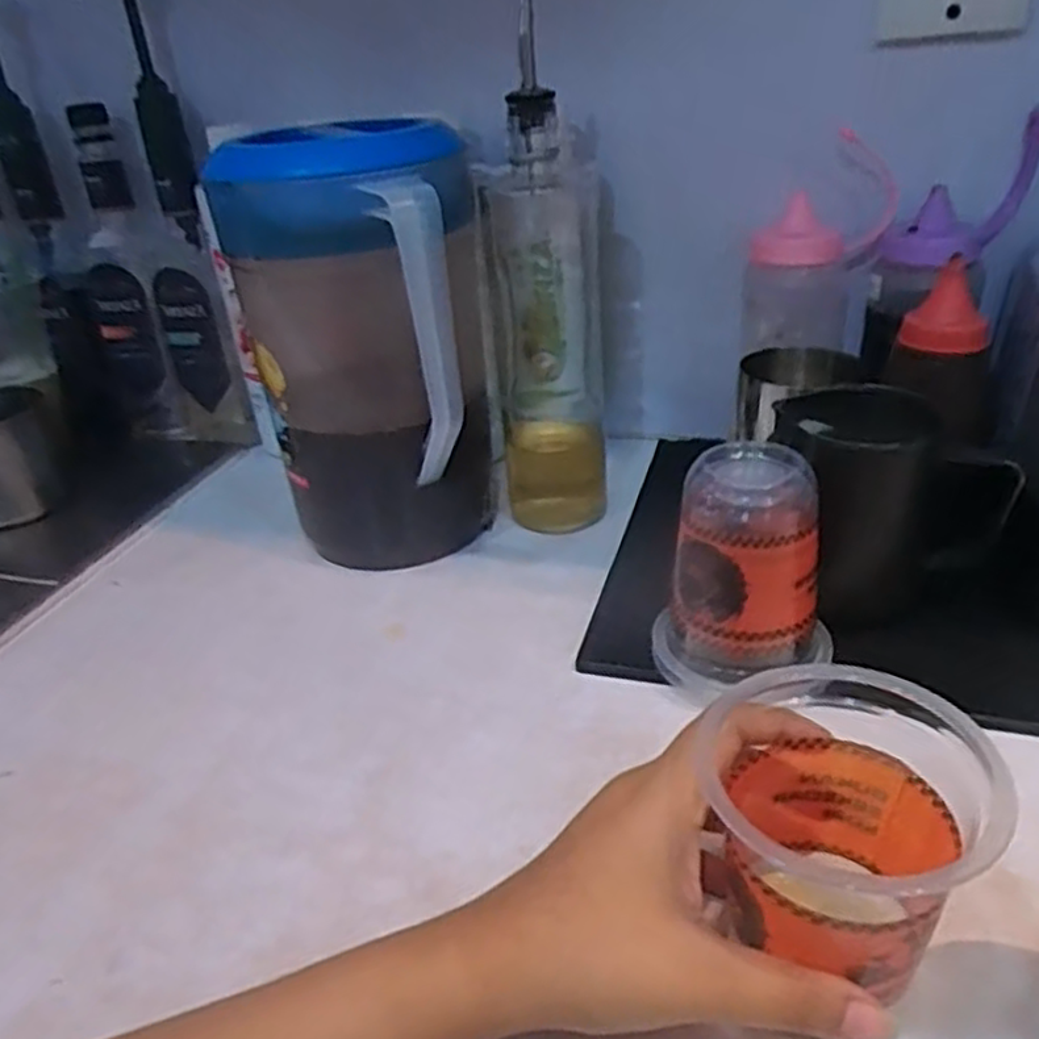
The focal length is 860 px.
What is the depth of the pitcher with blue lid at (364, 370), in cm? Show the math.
Edges: (328, 121), (416, 565)
Real size ≈ 28.4 cm
Size in the image = sqrt((416 - 328)^2 + (565 - 121)^2) = 453 px
Depth = focal length * real size / size in the image = 860 * 28.4 / 453 = 53.9 cm
